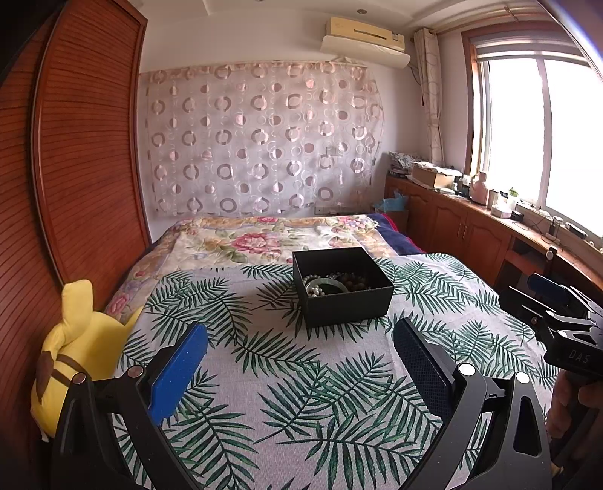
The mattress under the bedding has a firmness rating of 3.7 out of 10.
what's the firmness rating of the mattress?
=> The mattress is rated 3.7 out of 10 for firmness.
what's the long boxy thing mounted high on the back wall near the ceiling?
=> It's a wall-mounted air conditioner.
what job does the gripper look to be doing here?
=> handling jewelry in a box
Compute the depth of the spot at pixel (x=266, y=452) in camera coordinates. (in mm) Number only.
=> 158
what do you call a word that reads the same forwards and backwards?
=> It's called a palindrome.
Estimate the distance between the camera and the palm-leaf cloth seen at (x=302, y=377). (in mm) Number only.
=> 241
The black open box seen at (x=349, y=307) closer than the spot at pixel (x=135, y=120)?
=> yes
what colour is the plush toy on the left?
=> yellow, with brown markings
Checking: how far is the floral blanket seen at (x=264, y=238) from my camera right now (mm)? Number only.
=> 1274
